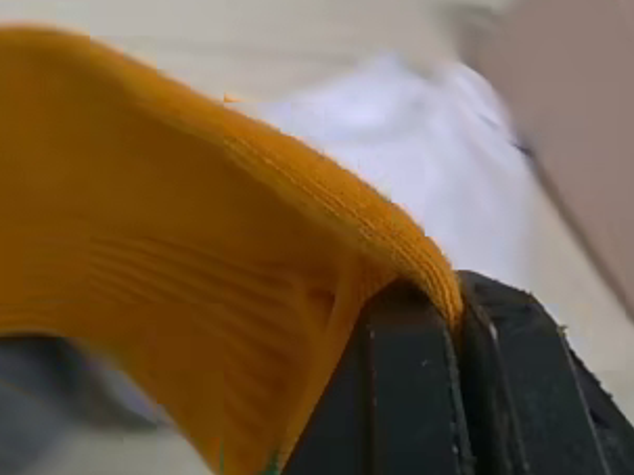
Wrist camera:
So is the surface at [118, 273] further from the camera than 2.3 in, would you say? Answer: yes
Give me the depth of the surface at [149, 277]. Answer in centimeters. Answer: Estimated at 12.8 cm.
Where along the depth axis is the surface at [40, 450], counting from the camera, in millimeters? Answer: About 207 mm.
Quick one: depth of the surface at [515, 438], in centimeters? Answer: The surface at [515, 438] sits about 6.4 cm away.
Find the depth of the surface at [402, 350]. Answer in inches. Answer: Roughly 2.9 in from the viewpoint.
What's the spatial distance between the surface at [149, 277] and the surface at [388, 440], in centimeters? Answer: Somewhere around 7.2 cm.
